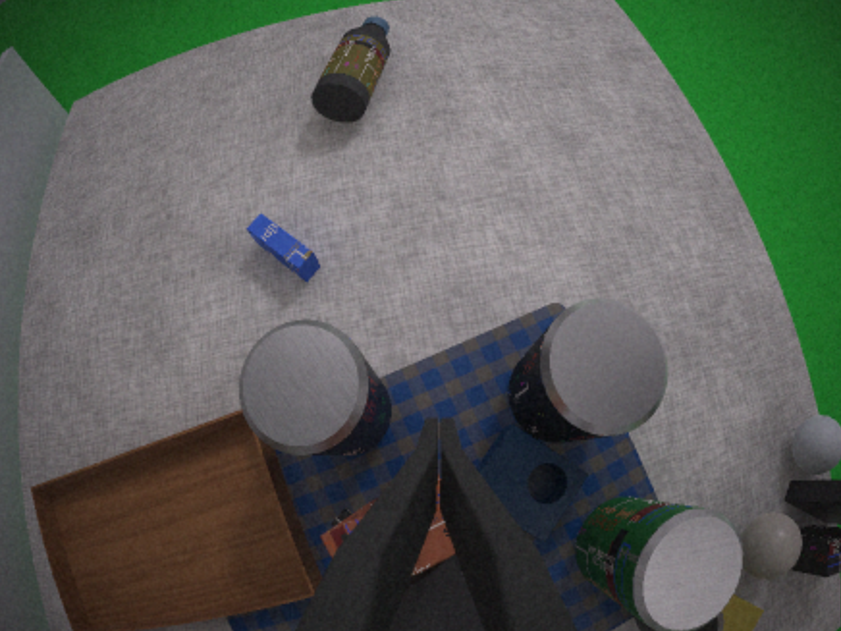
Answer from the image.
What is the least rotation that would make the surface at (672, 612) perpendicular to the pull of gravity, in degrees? 0
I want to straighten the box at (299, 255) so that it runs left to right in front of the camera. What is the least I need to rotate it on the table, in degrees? 37
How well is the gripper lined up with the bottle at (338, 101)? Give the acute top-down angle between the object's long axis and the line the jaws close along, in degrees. 80
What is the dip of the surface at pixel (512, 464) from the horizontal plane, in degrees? 0
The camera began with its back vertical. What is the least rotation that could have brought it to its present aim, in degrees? 72
